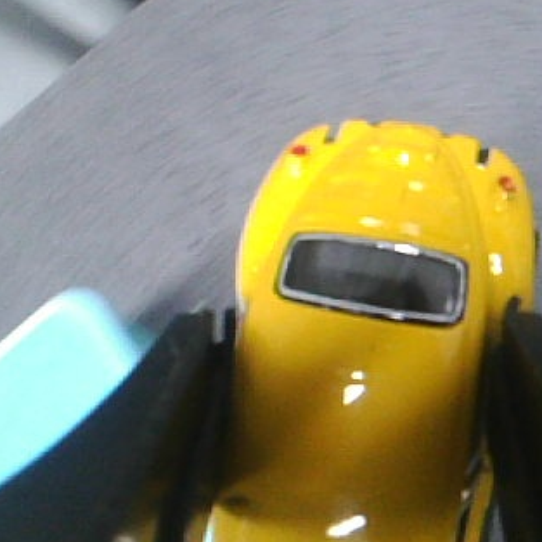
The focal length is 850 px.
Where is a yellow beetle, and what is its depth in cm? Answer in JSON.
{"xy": [390, 248], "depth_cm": 11.3}
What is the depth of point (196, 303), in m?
0.366
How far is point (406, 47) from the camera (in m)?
0.381
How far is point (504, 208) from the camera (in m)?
0.127
